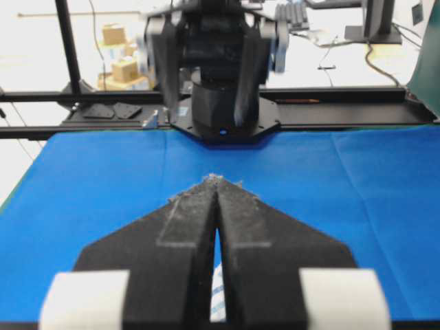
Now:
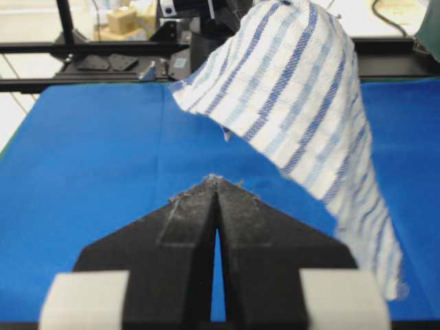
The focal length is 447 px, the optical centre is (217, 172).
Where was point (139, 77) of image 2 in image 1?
[143, 125]
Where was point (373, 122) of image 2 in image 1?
[368, 167]
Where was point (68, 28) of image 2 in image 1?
[75, 78]
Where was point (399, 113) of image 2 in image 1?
[393, 158]
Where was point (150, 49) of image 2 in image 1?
[153, 98]
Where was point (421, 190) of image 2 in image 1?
[416, 233]
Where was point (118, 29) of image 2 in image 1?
[122, 78]
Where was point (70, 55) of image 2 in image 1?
[76, 103]
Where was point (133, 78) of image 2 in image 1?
[136, 126]
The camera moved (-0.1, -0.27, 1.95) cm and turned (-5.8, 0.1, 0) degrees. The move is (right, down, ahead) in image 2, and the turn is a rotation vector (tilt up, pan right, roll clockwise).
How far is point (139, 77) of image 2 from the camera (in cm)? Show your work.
In image 1: (143, 125)
Lens distortion: small
Corrected for the turn = (143, 125) rotated by (5.8, -0.1, 0) degrees = (141, 79)
Shift in x = 141 − 139 = 2 px, too small to triangulate
Depth ≈ 79.4 cm
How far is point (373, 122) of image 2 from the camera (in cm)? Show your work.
In image 1: (368, 167)
Lens distortion: small
Corrected for the turn = (368, 167) rotated by (5.8, -0.1, 0) degrees = (368, 122)
Shift in x = 368 − 373 = -5 px, too small to triangulate
Depth ≈ 68.5 cm
